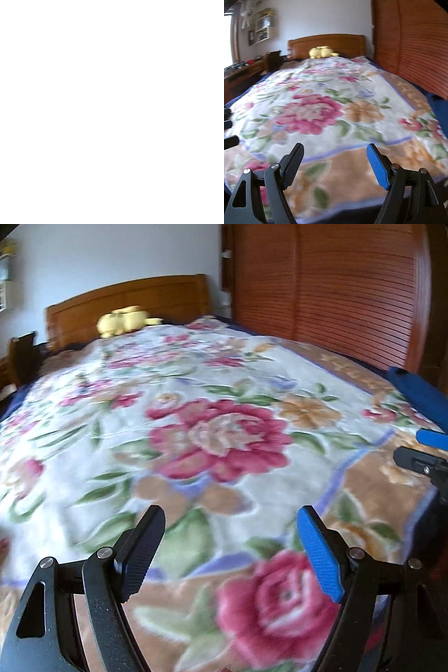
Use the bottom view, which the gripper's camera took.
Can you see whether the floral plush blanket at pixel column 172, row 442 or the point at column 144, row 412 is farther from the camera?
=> point at column 144, row 412
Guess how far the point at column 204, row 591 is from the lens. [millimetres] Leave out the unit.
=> 183
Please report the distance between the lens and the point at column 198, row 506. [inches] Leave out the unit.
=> 11
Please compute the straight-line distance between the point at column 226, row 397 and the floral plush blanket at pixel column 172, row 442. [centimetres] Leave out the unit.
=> 20
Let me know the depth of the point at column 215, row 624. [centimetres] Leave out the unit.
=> 15
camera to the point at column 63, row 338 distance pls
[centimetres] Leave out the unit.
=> 125
